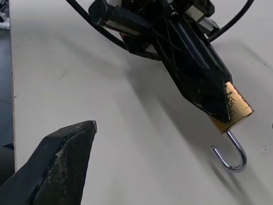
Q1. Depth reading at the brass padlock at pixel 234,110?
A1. Estimated at 142 millimetres.

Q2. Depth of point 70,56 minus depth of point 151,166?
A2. Around 83 millimetres deeper.

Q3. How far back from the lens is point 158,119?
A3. Point 158,119 sits about 212 millimetres away.

